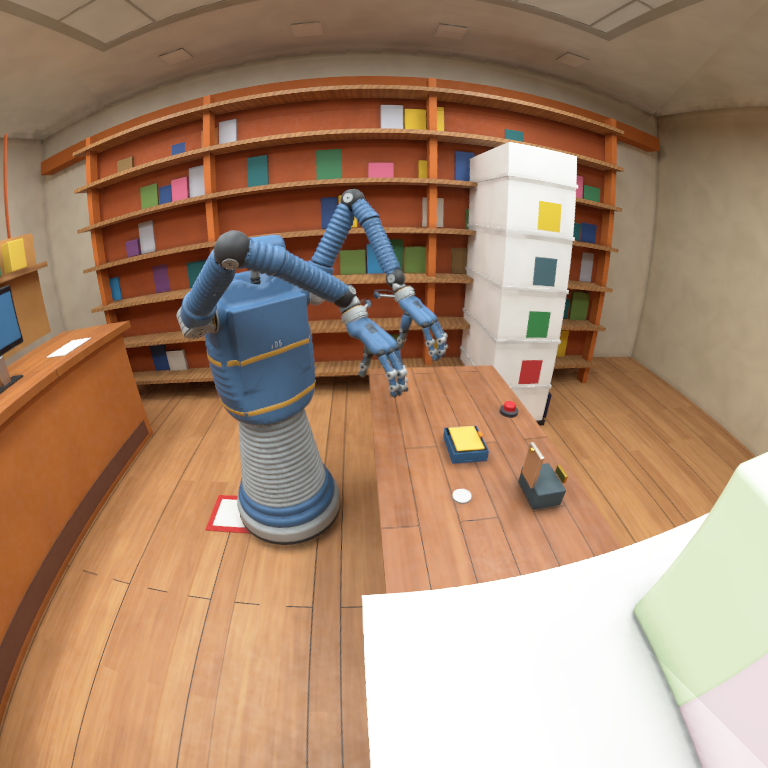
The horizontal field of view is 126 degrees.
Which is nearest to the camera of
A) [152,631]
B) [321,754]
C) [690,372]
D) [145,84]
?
[321,754]

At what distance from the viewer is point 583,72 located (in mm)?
2105

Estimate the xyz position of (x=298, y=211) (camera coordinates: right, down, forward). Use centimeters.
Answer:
(-70.3, -141.8, 258.0)

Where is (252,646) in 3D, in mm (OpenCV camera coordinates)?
(-576, 1149, 1155)

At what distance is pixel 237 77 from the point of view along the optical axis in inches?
90.19

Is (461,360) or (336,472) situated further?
(461,360)

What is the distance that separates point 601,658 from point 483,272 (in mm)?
2585

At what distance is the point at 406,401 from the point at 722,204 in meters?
3.94

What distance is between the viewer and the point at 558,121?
7.396ft

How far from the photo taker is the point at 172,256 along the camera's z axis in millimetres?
2623

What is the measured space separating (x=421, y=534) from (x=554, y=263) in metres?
1.99

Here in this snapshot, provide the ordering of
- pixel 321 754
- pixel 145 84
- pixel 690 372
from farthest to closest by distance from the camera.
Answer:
pixel 690 372 → pixel 145 84 → pixel 321 754

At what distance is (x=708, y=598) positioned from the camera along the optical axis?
0.443 feet

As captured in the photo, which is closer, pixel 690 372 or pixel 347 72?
pixel 347 72

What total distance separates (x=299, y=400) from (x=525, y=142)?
8.528 feet

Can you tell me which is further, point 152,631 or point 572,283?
point 572,283

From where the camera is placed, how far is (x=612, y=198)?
8.026 ft

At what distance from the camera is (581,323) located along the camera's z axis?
10.052 ft

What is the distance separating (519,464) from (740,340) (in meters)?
3.30

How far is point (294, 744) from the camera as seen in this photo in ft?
2.54

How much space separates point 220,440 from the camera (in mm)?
2526

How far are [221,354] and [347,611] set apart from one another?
124.8cm

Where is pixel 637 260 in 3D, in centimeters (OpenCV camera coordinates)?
(318.9, -155.4, 340.6)
